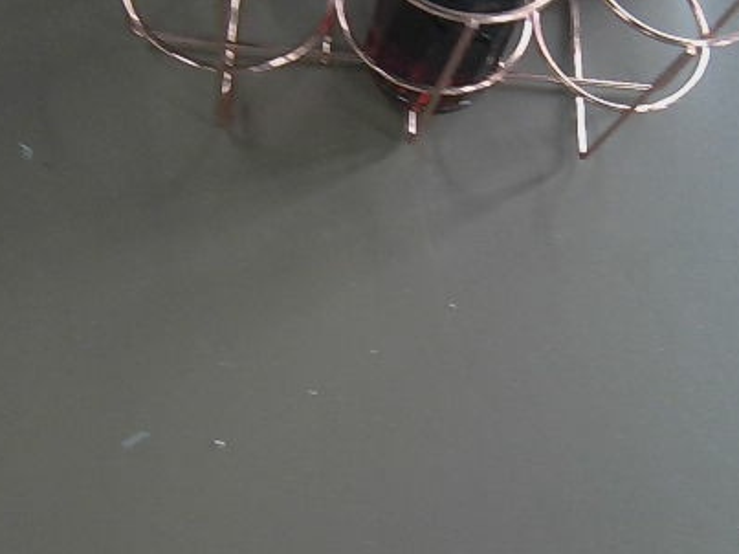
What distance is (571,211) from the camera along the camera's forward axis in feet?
1.36

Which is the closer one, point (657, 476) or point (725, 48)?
point (657, 476)

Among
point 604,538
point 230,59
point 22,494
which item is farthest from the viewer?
point 230,59

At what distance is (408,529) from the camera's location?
0.37m

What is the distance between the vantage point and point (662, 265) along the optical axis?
41.6 cm

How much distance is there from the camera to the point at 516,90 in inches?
16.88

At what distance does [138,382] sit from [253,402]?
4.8 centimetres

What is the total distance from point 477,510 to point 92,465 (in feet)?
0.53

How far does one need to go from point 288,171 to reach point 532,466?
175mm

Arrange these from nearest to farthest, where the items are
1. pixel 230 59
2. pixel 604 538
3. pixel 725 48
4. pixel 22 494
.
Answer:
pixel 22 494, pixel 604 538, pixel 230 59, pixel 725 48

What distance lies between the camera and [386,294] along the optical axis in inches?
15.43

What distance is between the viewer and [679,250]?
1.377ft

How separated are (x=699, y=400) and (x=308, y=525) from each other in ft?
0.63

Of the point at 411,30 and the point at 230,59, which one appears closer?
the point at 411,30

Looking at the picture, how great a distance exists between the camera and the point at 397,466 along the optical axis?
37.3cm

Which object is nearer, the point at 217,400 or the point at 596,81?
the point at 217,400

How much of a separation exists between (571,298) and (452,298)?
59 millimetres

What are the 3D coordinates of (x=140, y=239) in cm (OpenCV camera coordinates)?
(-9.9, -1.7, 38.2)

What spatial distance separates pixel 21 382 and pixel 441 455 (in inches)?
6.93

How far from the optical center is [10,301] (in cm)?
36.8

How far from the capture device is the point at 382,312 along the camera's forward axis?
0.39 metres

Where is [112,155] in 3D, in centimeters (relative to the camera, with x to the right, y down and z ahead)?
(-11.4, -5.5, 39.0)

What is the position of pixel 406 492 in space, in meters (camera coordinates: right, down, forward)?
(0.016, 0.092, 0.371)
